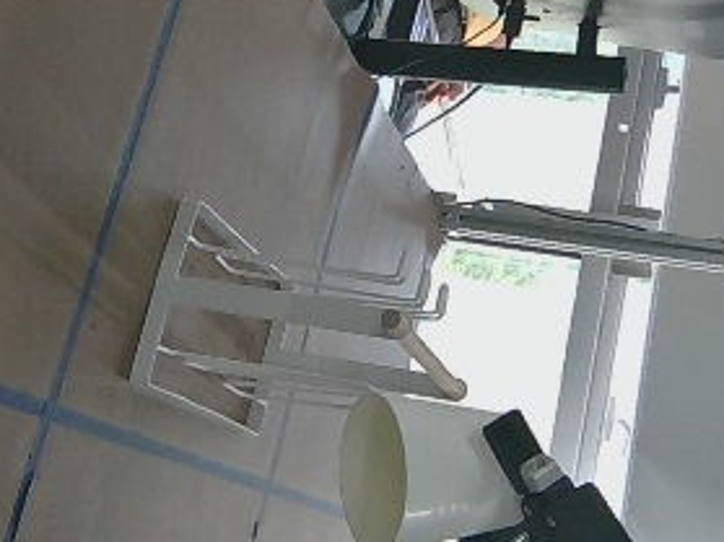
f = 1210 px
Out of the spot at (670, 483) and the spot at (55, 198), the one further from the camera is the spot at (670, 483).
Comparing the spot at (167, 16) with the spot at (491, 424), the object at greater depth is the spot at (167, 16).
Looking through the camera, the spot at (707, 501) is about 249.6 centimetres away.
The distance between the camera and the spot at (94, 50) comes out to 69.9 centimetres.
